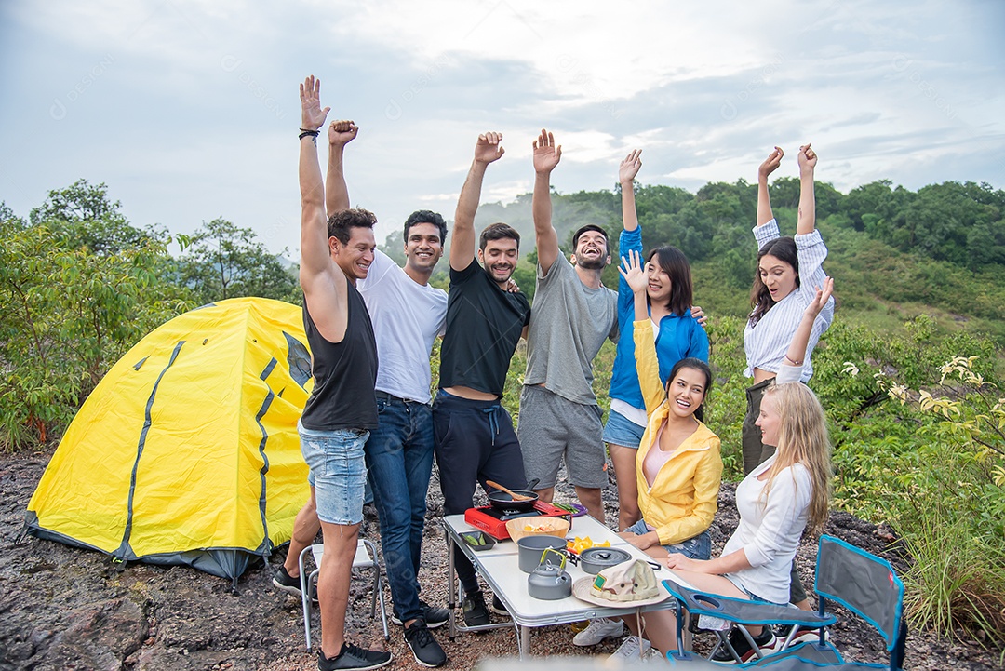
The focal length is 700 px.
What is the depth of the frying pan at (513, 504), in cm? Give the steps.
Edges: (487, 499), (533, 505)
Physical size ≈ 19.8 cm
Size in the image = √((533 − 487)² + (505 − 499)²) = 46 px
Distance from the camera = focal length × physical size / size in the image = 700 × 19.8 / 46 = 301.3 cm
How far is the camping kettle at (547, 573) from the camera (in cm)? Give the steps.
Edges: (549, 547), (549, 600)
Physical size ≈ 17.5 cm
Size in the image = 600 − 547 = 53 px
Distance from the camera = focal length × physical size / size in the image = 700 × 17.5 / 53 = 231.1 cm
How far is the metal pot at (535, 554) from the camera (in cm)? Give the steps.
Edges: (517, 545), (566, 545)
Physical size ≈ 17.6 cm
Size in the image = 566 − 517 = 49 px
Distance from the camera = focal length × physical size / size in the image = 700 × 17.6 / 49 = 251.4 cm
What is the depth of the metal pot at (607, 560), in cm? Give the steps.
Edges: (582, 570), (626, 551)
Physical size ≈ 17.0 cm
Size in the image = √((626 − 582)² + (570 − 551)²) = 48 px
Distance from the camera = focal length × physical size / size in the image = 700 × 17.0 / 48 = 247.9 cm
